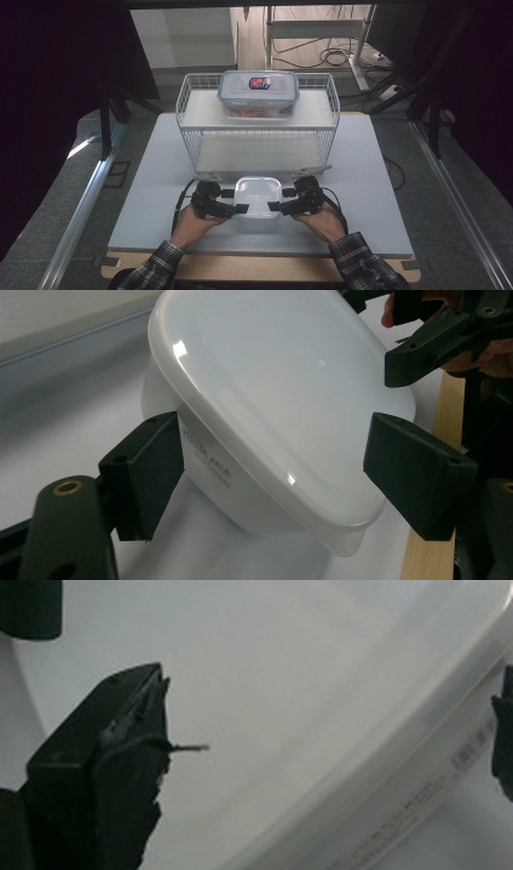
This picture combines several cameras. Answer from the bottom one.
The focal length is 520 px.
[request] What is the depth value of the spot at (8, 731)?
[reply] 23.1 cm
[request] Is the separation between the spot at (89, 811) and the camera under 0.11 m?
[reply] yes
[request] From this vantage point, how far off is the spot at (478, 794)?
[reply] 14.3 cm
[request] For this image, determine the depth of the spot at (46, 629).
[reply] 13.4 cm
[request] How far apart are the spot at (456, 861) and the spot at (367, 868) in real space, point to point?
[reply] 2.4 cm
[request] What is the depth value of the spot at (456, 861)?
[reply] 13.9 cm
